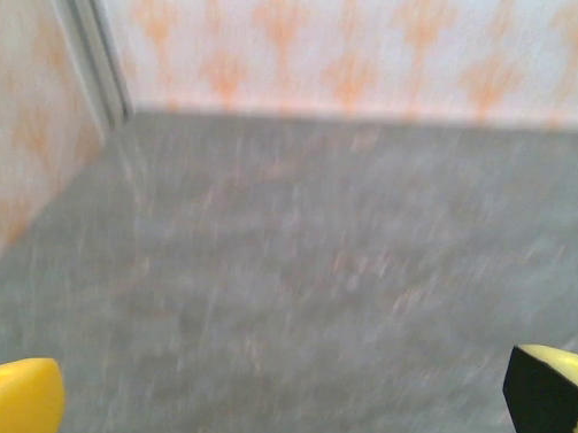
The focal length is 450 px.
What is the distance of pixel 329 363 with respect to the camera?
27.0cm

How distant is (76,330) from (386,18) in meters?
0.384

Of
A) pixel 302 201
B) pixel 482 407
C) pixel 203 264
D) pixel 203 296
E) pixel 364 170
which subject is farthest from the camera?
pixel 364 170

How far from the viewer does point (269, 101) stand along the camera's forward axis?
516 mm

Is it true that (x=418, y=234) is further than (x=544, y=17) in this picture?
No

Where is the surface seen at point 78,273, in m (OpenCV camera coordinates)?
(-0.158, 0.043, 0.336)

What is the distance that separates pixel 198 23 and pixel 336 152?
20.7 centimetres

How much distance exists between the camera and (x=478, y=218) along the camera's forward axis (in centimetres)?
35.7

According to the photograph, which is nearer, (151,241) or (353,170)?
(151,241)

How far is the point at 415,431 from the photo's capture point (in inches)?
9.39

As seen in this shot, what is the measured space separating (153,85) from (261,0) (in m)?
0.171

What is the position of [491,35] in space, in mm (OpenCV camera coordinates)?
(192, -173, 426)

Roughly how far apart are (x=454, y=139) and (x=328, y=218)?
171 millimetres

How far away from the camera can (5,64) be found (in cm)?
40.1

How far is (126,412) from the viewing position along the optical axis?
9.95 inches

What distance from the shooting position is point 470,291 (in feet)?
0.999

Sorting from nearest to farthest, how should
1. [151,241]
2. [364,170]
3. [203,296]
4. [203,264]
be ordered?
[203,296] < [203,264] < [151,241] < [364,170]

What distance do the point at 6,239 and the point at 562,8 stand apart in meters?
0.556

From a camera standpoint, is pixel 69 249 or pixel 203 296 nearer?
pixel 203 296

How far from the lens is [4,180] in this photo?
0.415 meters

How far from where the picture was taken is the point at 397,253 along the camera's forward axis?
334mm

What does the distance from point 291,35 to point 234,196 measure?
0.629 ft

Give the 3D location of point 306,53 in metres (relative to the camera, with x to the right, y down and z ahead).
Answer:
(0.018, -0.173, 0.473)
